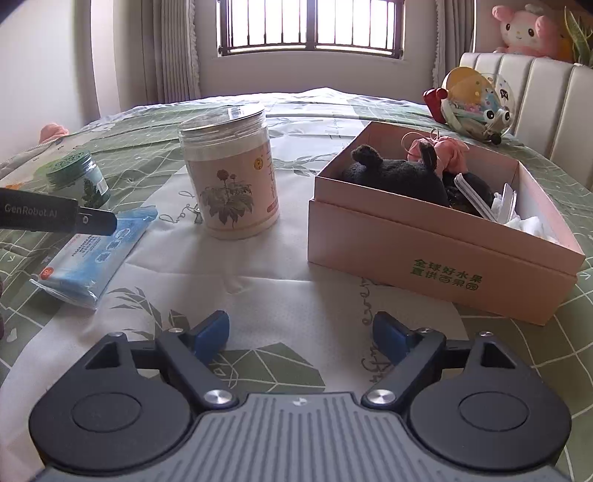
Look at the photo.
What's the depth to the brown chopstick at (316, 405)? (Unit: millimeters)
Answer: Not in view.
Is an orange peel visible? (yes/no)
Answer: No.
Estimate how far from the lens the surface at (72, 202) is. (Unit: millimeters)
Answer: About 119 millimeters.
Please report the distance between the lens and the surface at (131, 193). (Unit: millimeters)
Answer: About 305 millimeters.
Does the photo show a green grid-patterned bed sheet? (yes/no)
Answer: Yes.
